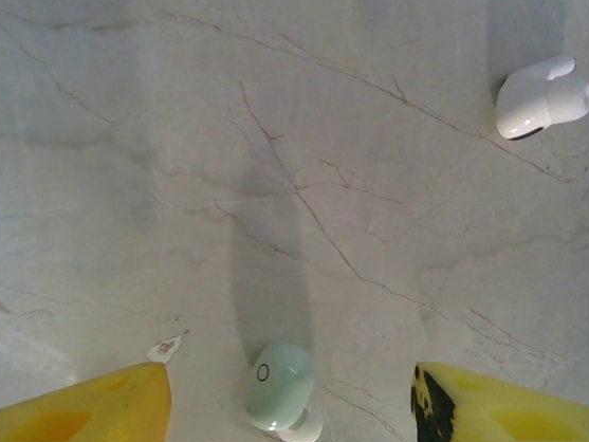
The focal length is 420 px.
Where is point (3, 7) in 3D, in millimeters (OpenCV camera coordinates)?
(-66, -49, 93)

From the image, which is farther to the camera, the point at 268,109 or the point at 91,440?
the point at 268,109

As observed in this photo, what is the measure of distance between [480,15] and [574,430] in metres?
0.11

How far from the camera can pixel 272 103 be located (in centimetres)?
10.8

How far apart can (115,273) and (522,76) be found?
0.401 ft

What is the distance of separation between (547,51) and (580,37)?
0.042 feet

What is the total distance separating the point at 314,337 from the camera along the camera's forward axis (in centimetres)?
11.2

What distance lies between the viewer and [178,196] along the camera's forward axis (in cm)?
10.3

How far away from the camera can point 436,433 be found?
0.08 m

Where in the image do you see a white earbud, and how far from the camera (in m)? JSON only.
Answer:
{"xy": [543, 97], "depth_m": 0.110}

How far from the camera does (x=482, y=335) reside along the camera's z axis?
12.5 cm

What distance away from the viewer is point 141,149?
0.331ft

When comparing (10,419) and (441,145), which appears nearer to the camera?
(10,419)

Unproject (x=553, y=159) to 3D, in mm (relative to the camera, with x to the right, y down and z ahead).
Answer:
(79, -19, 129)

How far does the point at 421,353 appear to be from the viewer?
0.12 m

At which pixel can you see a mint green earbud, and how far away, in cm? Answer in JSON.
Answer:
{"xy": [280, 390], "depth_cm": 10.3}

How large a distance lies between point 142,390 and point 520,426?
0.222ft

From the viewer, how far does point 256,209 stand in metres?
0.11

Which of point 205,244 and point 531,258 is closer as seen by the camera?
point 205,244
